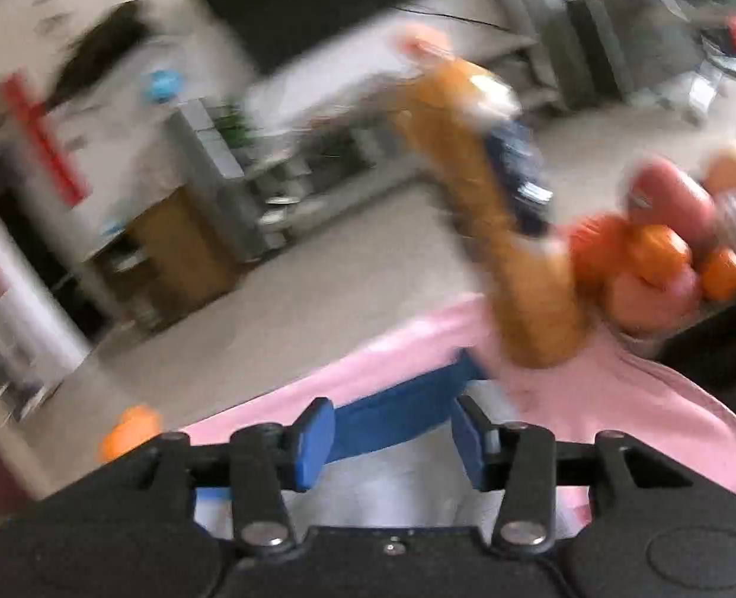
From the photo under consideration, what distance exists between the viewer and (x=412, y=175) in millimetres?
2213

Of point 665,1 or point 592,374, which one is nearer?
point 592,374

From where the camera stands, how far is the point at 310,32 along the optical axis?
6.114 feet

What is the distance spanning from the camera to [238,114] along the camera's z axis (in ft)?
6.709

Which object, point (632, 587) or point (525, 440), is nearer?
point (632, 587)

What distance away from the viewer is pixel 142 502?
0.197 ft

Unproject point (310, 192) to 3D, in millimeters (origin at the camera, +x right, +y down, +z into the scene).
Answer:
(-298, -548, 2226)

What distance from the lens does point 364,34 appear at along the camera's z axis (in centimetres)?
191.1

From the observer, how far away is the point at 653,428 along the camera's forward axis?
260mm

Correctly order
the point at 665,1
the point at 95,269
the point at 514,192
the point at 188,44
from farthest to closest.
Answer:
1. the point at 95,269
2. the point at 188,44
3. the point at 665,1
4. the point at 514,192

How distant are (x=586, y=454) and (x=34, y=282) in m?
3.962

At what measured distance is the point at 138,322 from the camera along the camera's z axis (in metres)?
2.384

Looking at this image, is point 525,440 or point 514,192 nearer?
point 525,440

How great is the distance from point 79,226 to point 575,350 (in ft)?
9.736

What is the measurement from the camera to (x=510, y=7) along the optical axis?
1685mm

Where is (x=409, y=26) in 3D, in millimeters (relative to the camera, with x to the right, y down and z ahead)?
(184, -1353, 1891)

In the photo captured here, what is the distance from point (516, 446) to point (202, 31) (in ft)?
8.019

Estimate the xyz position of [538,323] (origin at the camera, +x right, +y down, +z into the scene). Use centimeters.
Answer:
(14.0, 2.0, 34.3)

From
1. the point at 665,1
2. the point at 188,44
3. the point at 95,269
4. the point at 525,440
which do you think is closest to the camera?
the point at 525,440

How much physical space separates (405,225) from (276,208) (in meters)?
0.798

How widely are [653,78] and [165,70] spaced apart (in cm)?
241.2

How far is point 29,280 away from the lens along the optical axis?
2839 millimetres

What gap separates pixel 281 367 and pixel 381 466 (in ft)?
3.633
